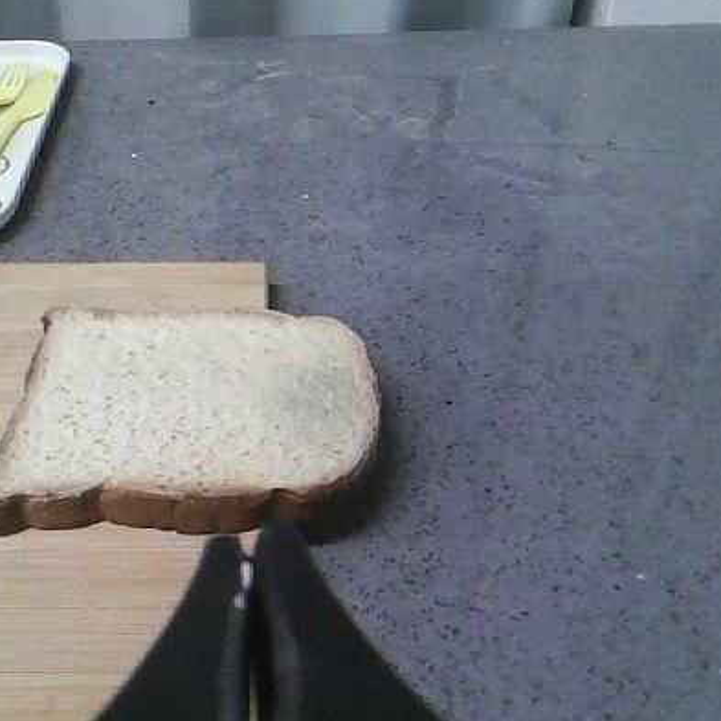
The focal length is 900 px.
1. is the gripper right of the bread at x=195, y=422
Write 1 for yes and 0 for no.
1
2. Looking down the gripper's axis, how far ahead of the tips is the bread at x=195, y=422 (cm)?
20.2 centimeters.
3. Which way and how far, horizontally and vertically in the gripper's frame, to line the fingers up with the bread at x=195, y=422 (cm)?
Left 2.2 centimeters; down 6.9 centimeters.
